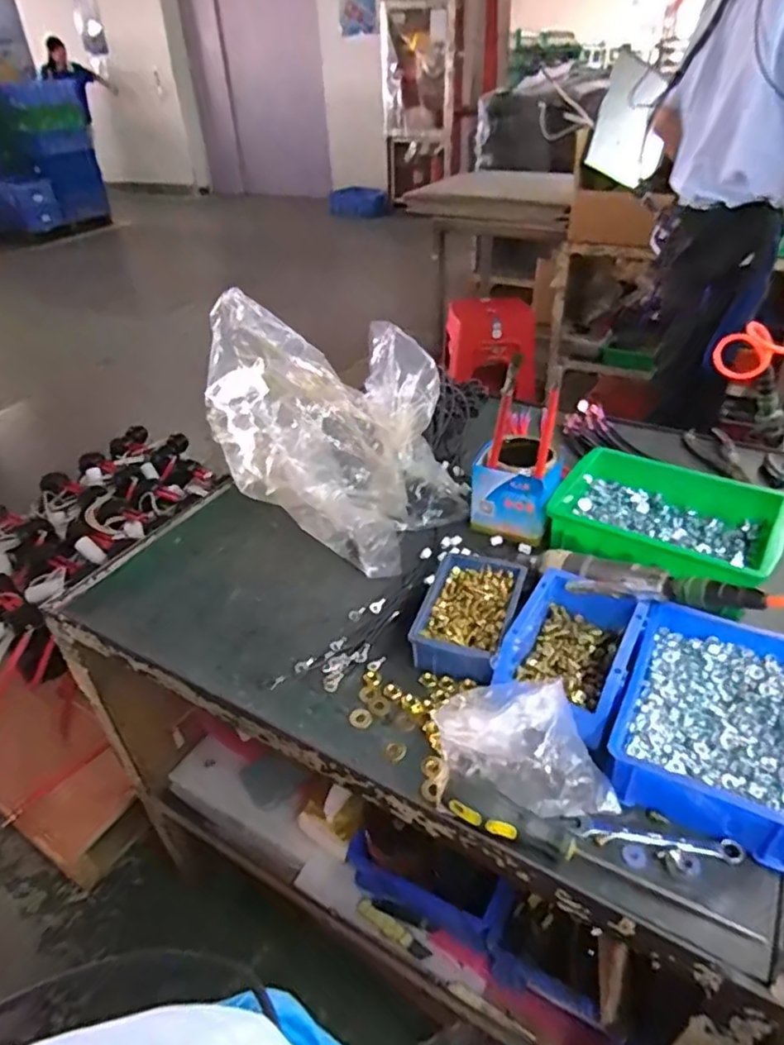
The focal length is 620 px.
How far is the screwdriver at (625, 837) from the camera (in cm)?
47.9
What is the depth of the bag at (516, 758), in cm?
53.7
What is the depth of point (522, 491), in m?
0.766
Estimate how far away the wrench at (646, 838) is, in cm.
49.4
